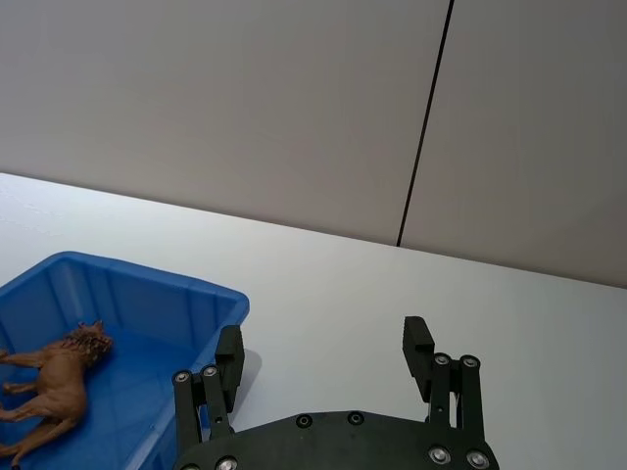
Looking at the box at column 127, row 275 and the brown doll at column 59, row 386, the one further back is the box.
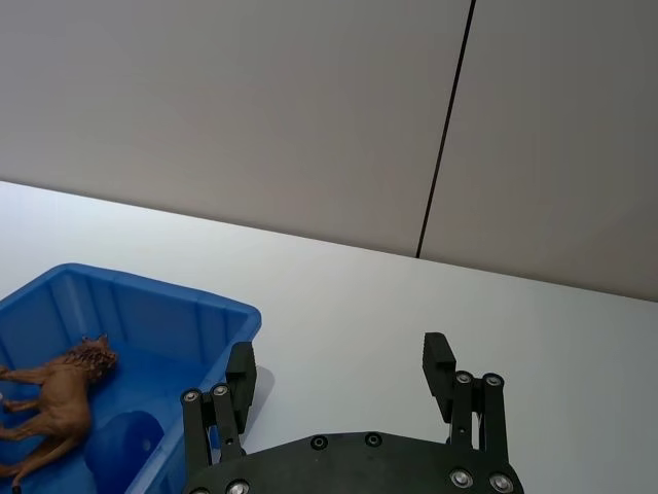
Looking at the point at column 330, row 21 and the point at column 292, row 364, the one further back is the point at column 330, row 21.
